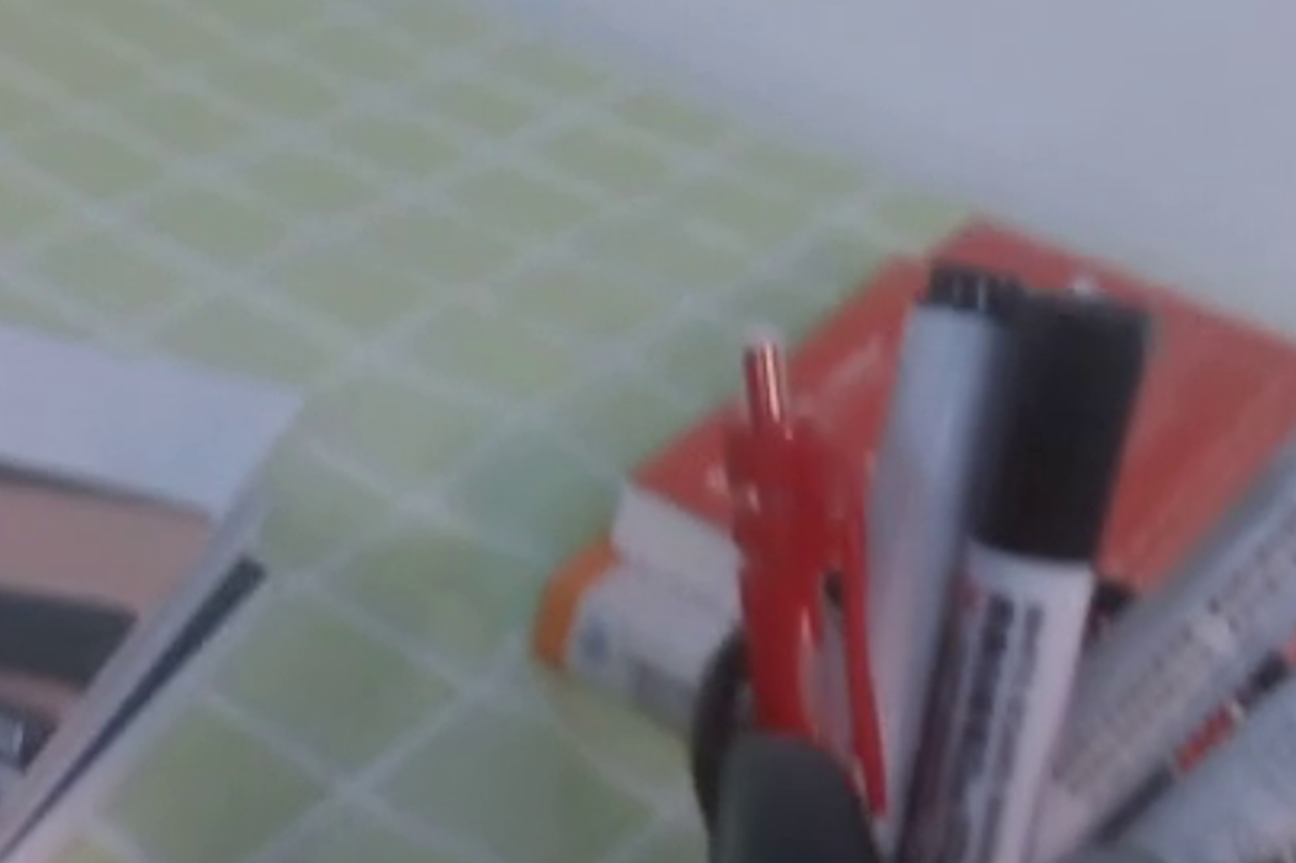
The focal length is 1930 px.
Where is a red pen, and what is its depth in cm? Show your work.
Pixel: (797, 492)
Edges: (738, 581), (866, 572)
Span in the image = √((866 − 738)² + (581 − 572)²) = 128 px
Physical span ≈ 1.6 cm
Distance = focal length × physical span / span in the image = 1930 × 1.6 / 128 = 24.1 cm
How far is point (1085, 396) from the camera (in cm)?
23.5
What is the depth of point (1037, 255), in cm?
56.3
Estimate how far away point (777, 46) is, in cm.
64.4
